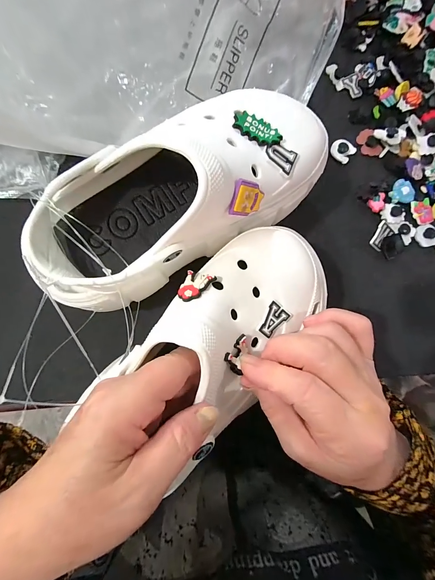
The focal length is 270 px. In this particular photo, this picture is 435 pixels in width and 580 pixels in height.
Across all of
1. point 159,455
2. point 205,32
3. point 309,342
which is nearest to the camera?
point 159,455

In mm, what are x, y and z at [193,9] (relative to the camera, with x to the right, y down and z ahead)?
(-20, -237, 228)

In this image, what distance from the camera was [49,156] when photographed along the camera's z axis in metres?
0.266

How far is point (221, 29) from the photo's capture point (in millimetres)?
242

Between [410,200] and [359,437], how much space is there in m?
0.259

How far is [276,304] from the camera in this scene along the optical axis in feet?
0.620

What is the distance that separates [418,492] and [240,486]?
0.140 meters

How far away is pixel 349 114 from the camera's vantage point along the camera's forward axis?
0.304 metres

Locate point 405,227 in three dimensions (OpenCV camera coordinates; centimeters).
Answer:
(19.4, -6.5, 28.0)

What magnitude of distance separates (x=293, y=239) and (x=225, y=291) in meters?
0.065

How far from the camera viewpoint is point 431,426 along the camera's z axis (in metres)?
1.047

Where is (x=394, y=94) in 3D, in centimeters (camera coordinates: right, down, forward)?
(19.4, -21.5, 29.8)

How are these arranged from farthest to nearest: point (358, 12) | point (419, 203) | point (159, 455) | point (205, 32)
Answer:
point (358, 12), point (419, 203), point (205, 32), point (159, 455)

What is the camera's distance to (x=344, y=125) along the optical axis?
30.6 centimetres

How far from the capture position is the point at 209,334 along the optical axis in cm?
15.4

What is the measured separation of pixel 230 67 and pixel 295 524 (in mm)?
399

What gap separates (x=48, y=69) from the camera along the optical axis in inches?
8.76

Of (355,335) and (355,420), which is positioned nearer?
(355,420)

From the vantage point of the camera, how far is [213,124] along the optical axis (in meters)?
0.187

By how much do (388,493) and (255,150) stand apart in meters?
0.253

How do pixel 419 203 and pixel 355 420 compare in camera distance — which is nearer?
pixel 355 420

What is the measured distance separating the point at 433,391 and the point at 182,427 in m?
1.272

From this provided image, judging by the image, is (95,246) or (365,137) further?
(365,137)
